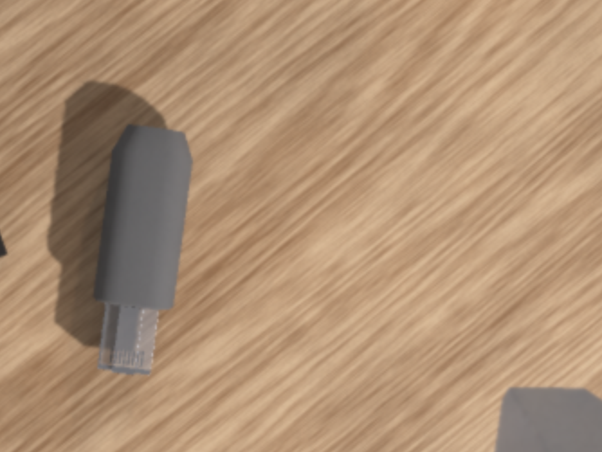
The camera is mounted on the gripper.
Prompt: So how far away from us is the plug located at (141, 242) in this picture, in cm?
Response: 22.1 centimeters.

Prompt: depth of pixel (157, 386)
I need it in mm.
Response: 237 millimeters.

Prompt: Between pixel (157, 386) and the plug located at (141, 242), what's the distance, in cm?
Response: 3.7 centimeters.

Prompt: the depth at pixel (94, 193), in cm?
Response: 23.4 centimeters.

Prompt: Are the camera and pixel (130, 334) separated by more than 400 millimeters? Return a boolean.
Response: False

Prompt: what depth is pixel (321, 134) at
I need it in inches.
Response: 9.4 inches.

